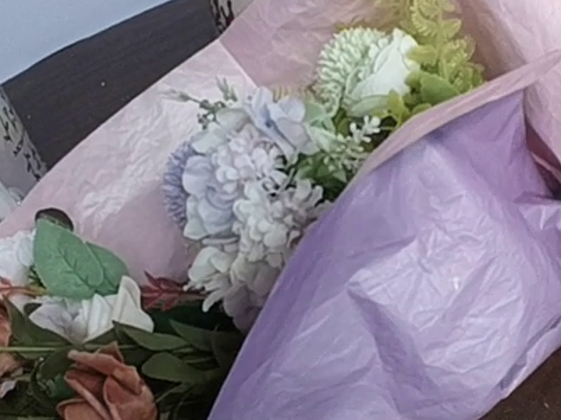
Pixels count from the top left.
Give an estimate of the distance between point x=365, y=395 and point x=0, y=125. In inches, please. 12
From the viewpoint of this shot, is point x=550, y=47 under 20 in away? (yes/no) yes
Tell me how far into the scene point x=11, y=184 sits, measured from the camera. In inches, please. 13
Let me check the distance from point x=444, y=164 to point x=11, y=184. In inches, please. 12
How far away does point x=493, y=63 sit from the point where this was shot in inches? 10
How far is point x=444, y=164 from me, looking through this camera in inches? 8
